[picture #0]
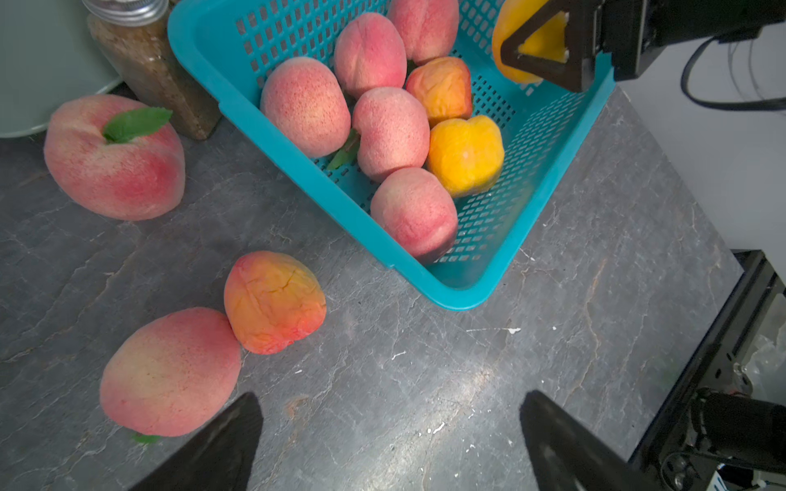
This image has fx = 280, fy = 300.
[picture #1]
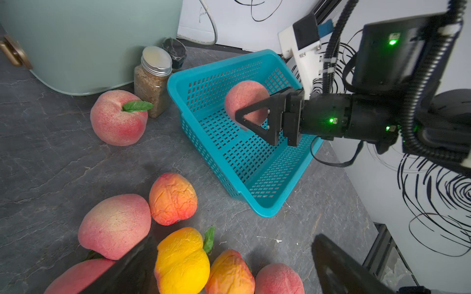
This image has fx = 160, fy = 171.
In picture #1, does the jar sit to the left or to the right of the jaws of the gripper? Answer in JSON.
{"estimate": "left"}
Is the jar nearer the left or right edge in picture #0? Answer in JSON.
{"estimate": "left"}
